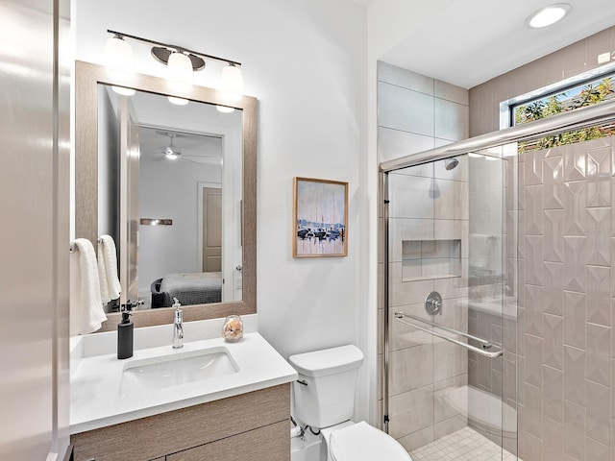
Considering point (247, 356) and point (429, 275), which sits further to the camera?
point (429, 275)

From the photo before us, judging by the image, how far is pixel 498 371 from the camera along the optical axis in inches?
61.4

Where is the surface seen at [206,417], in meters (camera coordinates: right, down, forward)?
(-0.32, 0.60, 1.06)

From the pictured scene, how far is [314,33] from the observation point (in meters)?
1.81

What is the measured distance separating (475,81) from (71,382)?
268 centimetres

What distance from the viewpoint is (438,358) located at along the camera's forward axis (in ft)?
6.09

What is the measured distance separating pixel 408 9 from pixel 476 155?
0.87m

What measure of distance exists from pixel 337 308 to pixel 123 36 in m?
1.63

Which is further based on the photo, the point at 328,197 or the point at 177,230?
the point at 328,197

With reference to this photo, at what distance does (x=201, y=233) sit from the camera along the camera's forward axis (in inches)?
61.4

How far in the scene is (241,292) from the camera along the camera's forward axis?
161 centimetres

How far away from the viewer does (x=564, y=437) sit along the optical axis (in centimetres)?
170

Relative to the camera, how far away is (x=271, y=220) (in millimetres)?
1695

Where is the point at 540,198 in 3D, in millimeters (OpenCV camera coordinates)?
(1285, -177, 1823)

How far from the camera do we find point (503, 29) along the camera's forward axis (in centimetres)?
167

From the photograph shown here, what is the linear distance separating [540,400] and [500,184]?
4.08ft

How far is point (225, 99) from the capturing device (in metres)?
1.57

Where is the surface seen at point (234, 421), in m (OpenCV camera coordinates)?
(-0.24, 0.63, 1.10)

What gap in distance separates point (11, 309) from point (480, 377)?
1866 mm

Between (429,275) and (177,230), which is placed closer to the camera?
(177,230)

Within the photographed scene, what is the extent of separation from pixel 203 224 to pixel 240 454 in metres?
0.94
